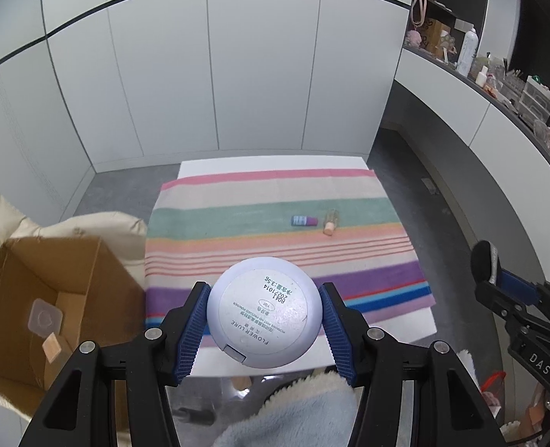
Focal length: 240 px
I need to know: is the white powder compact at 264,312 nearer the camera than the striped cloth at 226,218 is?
Yep

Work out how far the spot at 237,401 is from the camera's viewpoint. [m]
About 0.627 m from the camera.

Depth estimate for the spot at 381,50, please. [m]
It's about 0.843 m away.

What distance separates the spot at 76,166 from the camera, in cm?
Approximately 105.6 cm.

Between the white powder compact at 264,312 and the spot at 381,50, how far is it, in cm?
Somewhere around 127.0 cm.

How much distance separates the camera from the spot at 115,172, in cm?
That's 127.8 cm.

